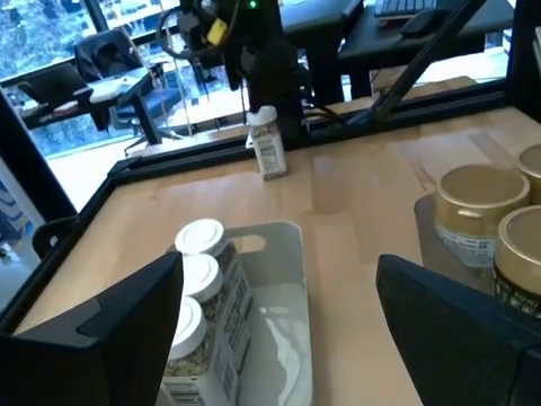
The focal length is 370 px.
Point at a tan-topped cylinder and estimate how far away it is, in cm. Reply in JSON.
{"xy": [484, 191], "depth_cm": 26.2}
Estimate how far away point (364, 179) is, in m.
0.52
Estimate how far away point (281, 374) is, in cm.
31.4
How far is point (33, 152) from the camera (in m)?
1.27
